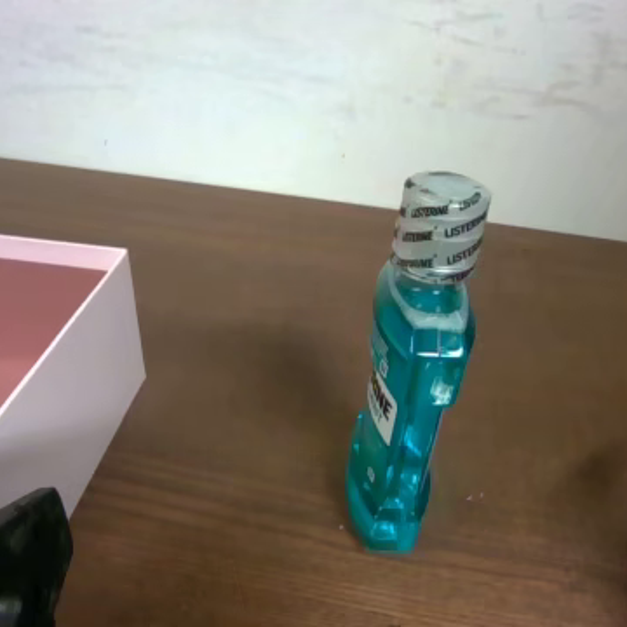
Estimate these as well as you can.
Q: I need to know whether the mouthwash bottle seen at column 424, row 330 is less than 5.1 cm from the hand's fingertips.
[A] No
[B] Yes
A: A
